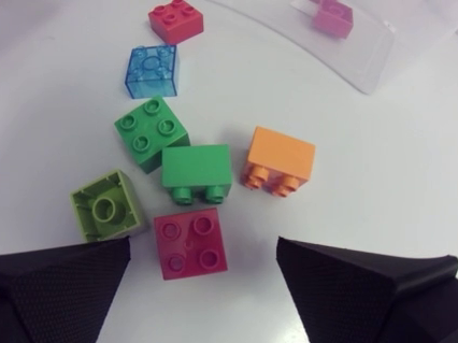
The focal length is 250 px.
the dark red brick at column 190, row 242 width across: 32 mm
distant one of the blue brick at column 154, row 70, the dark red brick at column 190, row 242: the blue brick
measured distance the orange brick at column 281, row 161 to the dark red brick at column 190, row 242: 57 mm
